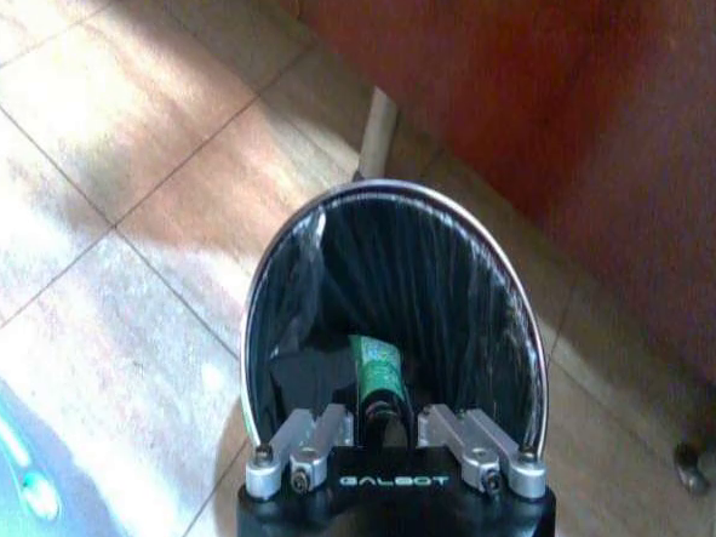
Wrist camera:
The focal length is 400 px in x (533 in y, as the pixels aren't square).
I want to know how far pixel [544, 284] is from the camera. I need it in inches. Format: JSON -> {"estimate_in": 26}
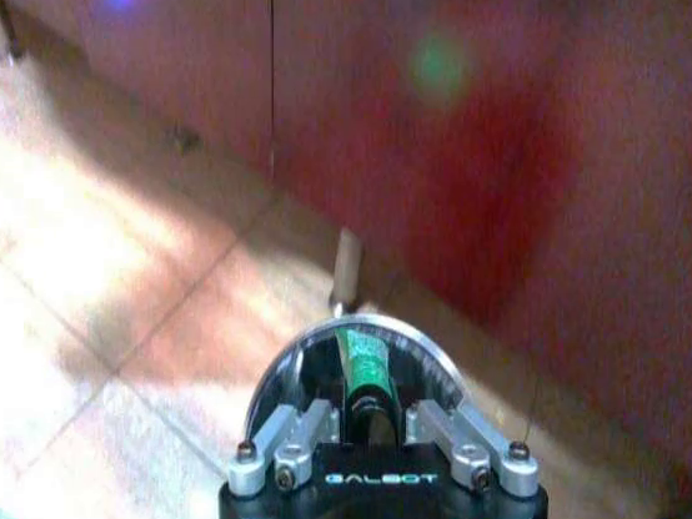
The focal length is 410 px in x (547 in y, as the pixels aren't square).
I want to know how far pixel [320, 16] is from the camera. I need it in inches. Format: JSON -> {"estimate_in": 17}
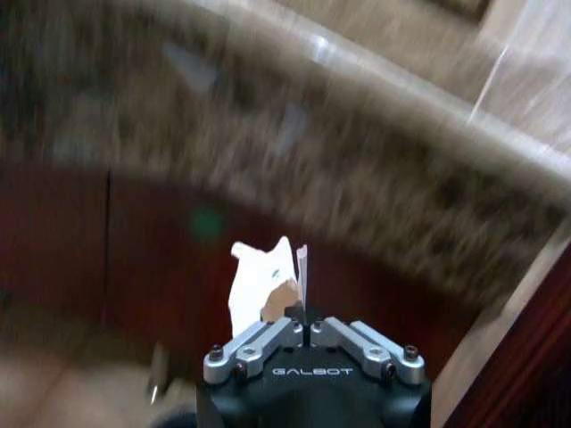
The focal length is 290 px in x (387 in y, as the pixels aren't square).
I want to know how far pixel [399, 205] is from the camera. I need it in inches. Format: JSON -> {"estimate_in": 19}
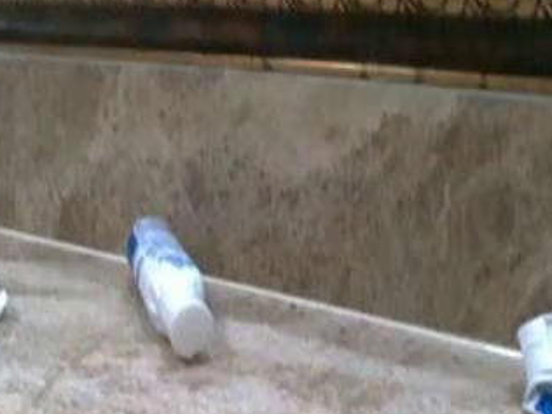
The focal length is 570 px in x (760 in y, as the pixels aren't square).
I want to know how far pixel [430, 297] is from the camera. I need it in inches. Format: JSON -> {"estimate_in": 15}
